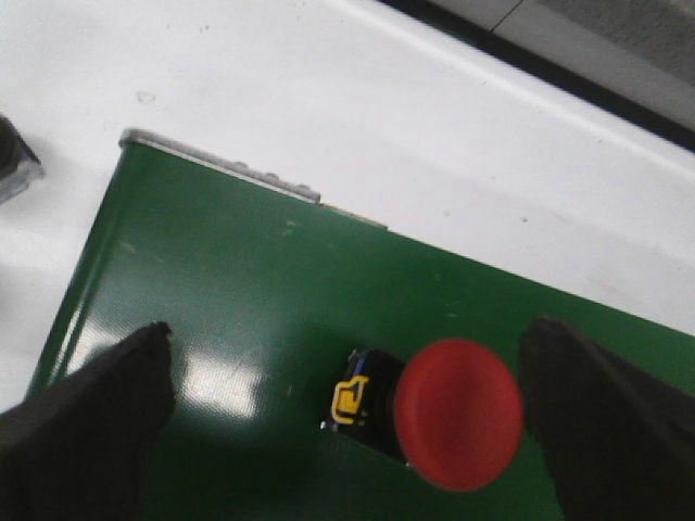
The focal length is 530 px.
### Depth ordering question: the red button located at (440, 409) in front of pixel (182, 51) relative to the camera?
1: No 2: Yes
2

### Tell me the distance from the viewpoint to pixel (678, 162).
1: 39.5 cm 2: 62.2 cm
1

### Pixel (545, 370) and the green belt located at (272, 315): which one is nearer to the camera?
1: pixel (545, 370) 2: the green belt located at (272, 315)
1

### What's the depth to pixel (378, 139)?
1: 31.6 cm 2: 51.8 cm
1

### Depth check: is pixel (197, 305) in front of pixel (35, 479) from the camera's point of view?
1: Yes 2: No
2

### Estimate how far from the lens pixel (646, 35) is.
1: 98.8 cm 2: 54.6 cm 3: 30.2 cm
3

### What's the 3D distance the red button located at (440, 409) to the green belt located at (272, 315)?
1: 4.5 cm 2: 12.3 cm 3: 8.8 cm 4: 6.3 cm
3

